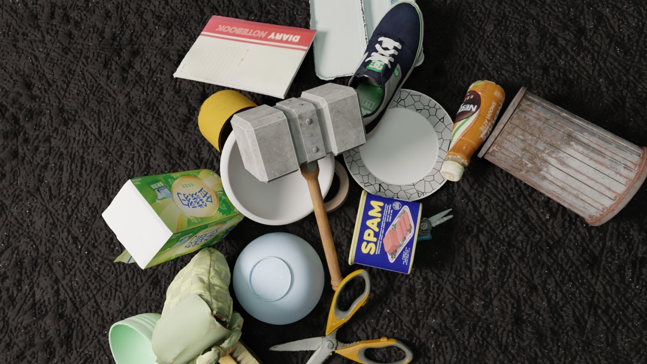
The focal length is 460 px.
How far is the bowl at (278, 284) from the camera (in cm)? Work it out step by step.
Edges: (278, 232), (278, 325)
True size ≈ 14.5 cm
Apparent size = 325 − 232 = 93 px
Depth = focal length × true size ÷ apparent size = 460 × 14.5 ÷ 93 = 71.7 cm
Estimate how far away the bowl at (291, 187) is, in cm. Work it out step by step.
Edges: (219, 163), (329, 188)
True size ≈ 17.3 cm
Apparent size = √((329 − 219)² + (188 − 163)²) = 113 px
Depth = focal length × true size ÷ apparent size = 460 × 17.3 ÷ 113 = 70.4 cm
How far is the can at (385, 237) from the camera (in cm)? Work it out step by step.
Edges: (392, 198), (379, 268)
True size ≈ 11.0 cm
Apparent size = √((392 − 379)² + (268 − 198)²) = 71 px
Depth = focal length × true size ÷ apparent size = 460 × 11.0 ÷ 71 = 71.3 cm
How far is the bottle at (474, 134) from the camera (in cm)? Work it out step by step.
Edges: (493, 81), (447, 180)
True size ≈ 17.1 cm
Apparent size = √((493 − 447)² + (180 − 81)²) = 109 px
Depth = focal length × true size ÷ apparent size = 460 × 17.1 ÷ 109 = 72.2 cm
